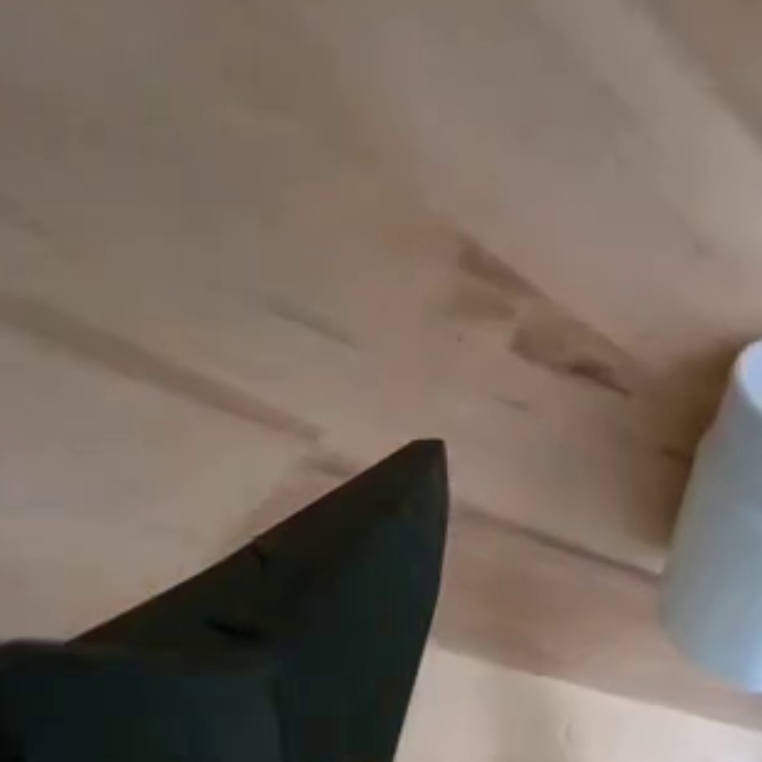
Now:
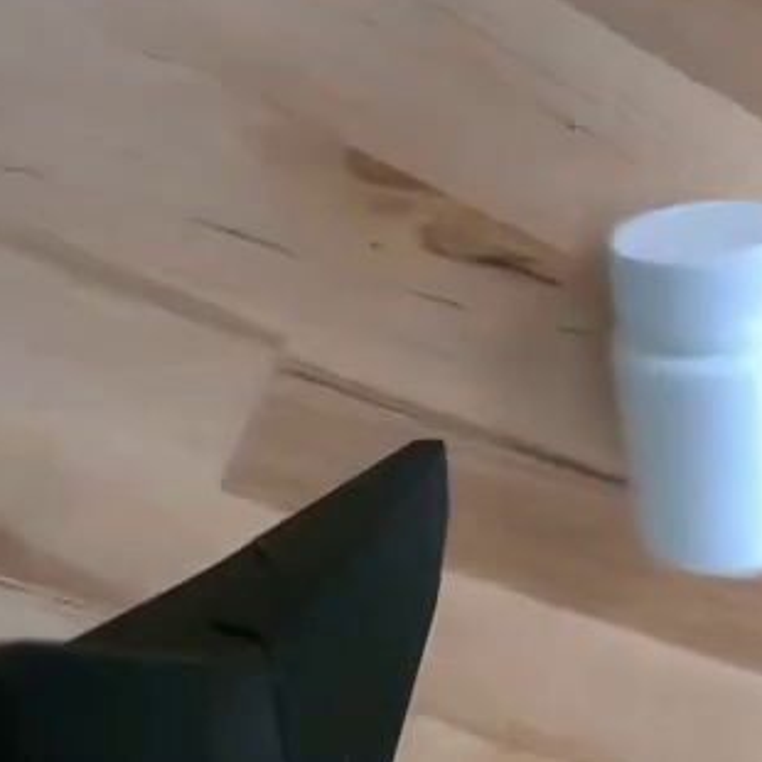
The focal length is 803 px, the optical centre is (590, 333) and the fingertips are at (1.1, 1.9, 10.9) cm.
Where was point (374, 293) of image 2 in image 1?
[444, 392]
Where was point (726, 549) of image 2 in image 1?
[739, 672]
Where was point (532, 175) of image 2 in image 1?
[642, 292]
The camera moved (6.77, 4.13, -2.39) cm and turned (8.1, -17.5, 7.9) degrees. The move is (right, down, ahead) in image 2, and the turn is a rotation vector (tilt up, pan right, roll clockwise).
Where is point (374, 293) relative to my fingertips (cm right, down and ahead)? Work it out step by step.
In image 1: (444, 392)
Lens distortion: small
With the camera's turn undone = (444, 392) rotated by (-8.1, 17.5, -7.9) degrees = (708, 511)
Disparity in x = 708 - 374 = 334 px
Pixels from centre = 708 - 590 = 118 px
Depth = (focal length * move right - pixels from centre * move ahead) / disparity = (803 * 6.77 - 118 * (-2.39)) / 334 = (5436.31 - (-282.02)) / 334 = 5718.33 / 334 = 17.1 cm
Right of the camera = (x - centre x) * depth / focal length = (374 - 590) * 17.1 / 803 = -4.6 cm
Down from the camera = (y - centre y) * depth / focal length = (293 - 333) * 17.1 / 803 = -0.9 cm
Offset = (right, down, depth) - fingertips = (-4.6, -0.9, 17.1) - (1.1, 1.9, 10.9) = (-5.7, -2.8, 6.2) cm
Would the fingertips close on that exact spot? no
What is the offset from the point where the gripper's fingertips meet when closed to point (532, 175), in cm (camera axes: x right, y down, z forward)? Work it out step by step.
In image 1: (642, 292)
Lens distortion: small
With the camera's turn undone = (642, 292) rotated by (-8.1, 17.5, -7.9) degrees = (903, 382)
Disparity in x = 903 - 532 = 371 px
Pixels from centre = 903 - 590 = 313 px
Depth = (focal length * move right - pixels from centre * move ahead) / disparity = (803 * 6.77 - 313 * (-2.39)) / 371 = (5436.31 - (-748.07)) / 371 = 6184.38 / 371 = 16.7 cm
Right of the camera = (x - centre x) * depth / focal length = (532 - 590) * 16.7 / 803 = -1.2 cm
Down from the camera = (y - centre y) * depth / focal length = (175 - 333) * 16.7 / 803 = -3.3 cm
Offset = (right, down, depth) - fingertips = (-1.2, -3.3, 16.7) - (1.1, 1.9, 10.9) = (-2.3, -5.2, 5.8) cm
Would the fingertips close on that exact spot? no
